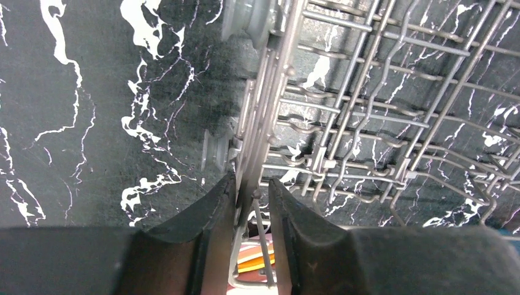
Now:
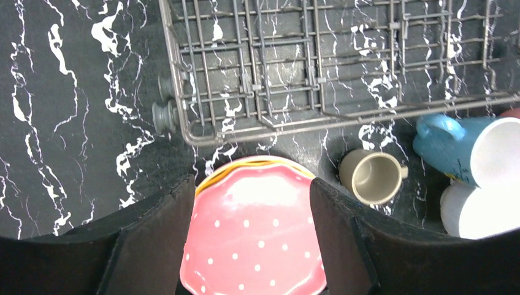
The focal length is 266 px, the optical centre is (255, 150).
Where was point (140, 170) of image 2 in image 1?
[153, 209]
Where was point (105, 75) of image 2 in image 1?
[130, 82]
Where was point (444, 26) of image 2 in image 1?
out of view
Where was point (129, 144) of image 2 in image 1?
[144, 179]
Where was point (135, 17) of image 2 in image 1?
[203, 3]
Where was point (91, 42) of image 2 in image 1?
[117, 23]
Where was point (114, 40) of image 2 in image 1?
[157, 31]
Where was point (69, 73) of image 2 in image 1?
[71, 64]
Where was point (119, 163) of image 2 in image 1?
[126, 196]
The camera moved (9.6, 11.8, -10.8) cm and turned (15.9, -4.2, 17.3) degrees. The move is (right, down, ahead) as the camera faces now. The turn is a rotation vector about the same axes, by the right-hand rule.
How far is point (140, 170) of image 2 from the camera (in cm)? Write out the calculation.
In image 1: (153, 209)
Lens distortion: small
With the camera's turn undone = (153, 209) rotated by (-15.9, 4.2, -17.3) degrees = (199, 319)
Parallax in y = 319 - 170 = 149 px
Pixels from centre = 319 - 150 = 169 px
Depth = (focal length × move down - pixels from centre × move ahead) / parallax = (266 × 11.8 - 169 × (-10.8)) / 149 = (3138.8 - (-1825.2)) / 149 = 4964 / 149 = 33.3 cm
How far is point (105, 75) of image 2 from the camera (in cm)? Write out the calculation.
In image 1: (130, 82)
Lens distortion: small
With the camera's turn undone = (130, 82) rotated by (-15.9, 4.2, -17.3) degrees = (151, 192)
Parallax in y = 192 - 75 = 117 px
Pixels from centre = 192 - 150 = 42 px
Depth = (focal length × move down - pixels from centre × move ahead) / parallax = (266 × 11.8 - 42 × (-10.8)) / 117 = (3138.8 - (-453.6)) / 117 = 3592.4 / 117 = 30.7 cm
